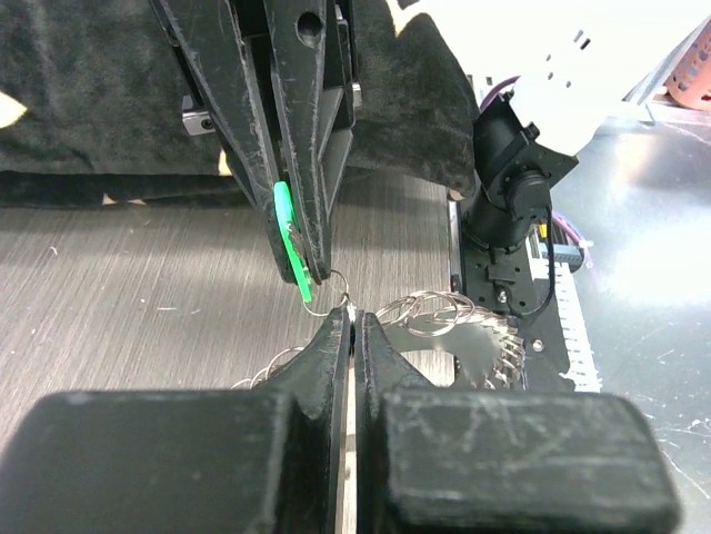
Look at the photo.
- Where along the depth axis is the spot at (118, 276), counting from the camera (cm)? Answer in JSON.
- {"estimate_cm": 41.6}
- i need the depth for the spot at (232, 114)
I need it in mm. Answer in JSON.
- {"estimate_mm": 139}
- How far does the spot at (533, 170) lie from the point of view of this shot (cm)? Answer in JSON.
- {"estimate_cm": 35.4}
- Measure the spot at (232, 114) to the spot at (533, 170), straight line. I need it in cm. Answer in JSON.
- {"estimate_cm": 28.5}
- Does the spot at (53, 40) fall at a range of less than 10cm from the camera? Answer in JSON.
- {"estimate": false}
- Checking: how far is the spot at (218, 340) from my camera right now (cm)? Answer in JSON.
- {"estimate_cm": 38.6}
